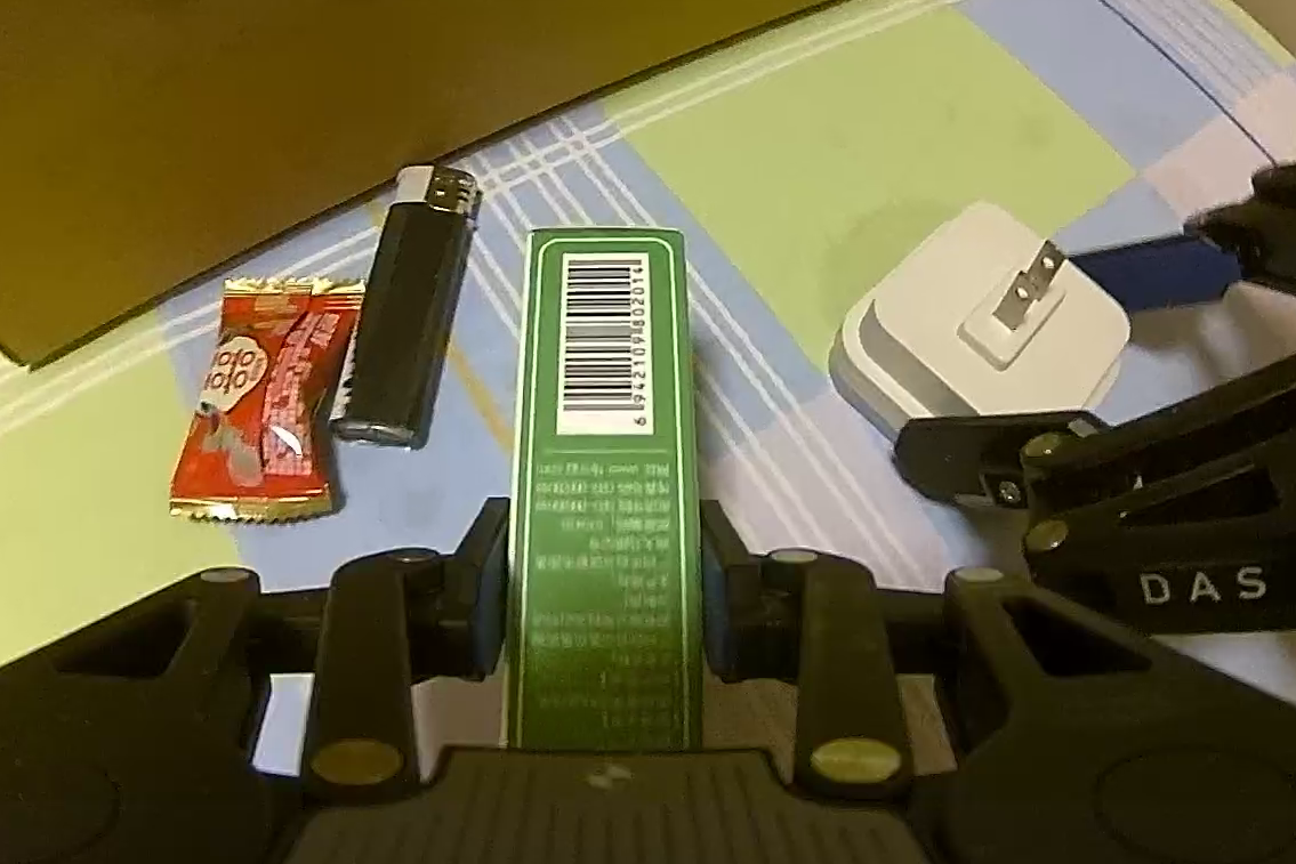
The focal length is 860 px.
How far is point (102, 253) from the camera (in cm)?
19.2
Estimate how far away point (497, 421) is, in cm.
20.3
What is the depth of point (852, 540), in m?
0.188
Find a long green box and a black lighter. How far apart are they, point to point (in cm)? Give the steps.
Long green box: pixel (605, 455), depth ~ 13.5 cm
Black lighter: pixel (405, 324), depth ~ 20.8 cm
Difference in the image plane ~ 5.4 cm
Depth difference = 20.8 - 13.5 = 7.3 cm
Straight-line distance = sqrt(difference in the image plane**2 + depth difference**2) = sqrt(5.4**2 + 7.3**2) = 9.1 cm
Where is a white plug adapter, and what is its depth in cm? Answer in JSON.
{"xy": [985, 336], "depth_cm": 17.6}
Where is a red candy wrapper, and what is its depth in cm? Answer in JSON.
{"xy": [263, 421], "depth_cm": 18.6}
